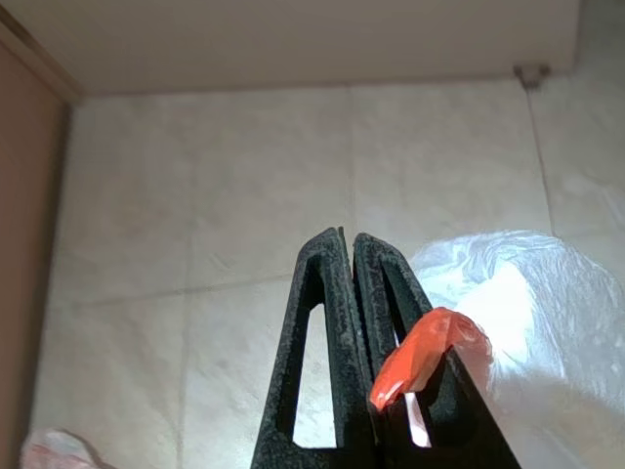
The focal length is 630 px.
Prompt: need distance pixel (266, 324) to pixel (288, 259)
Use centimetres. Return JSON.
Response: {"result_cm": 11.5}

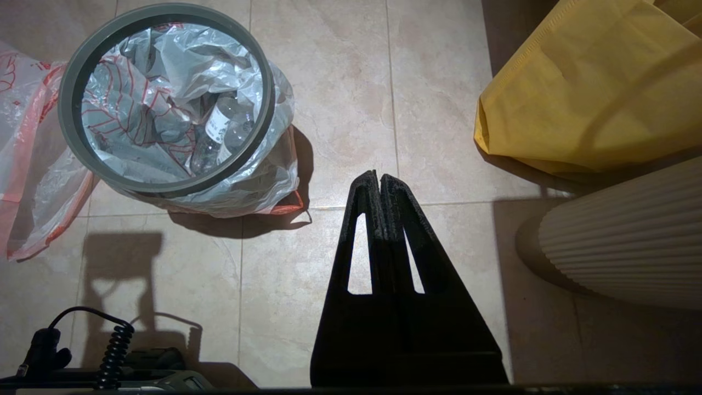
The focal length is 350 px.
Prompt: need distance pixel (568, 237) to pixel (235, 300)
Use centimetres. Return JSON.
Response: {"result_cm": 56.5}

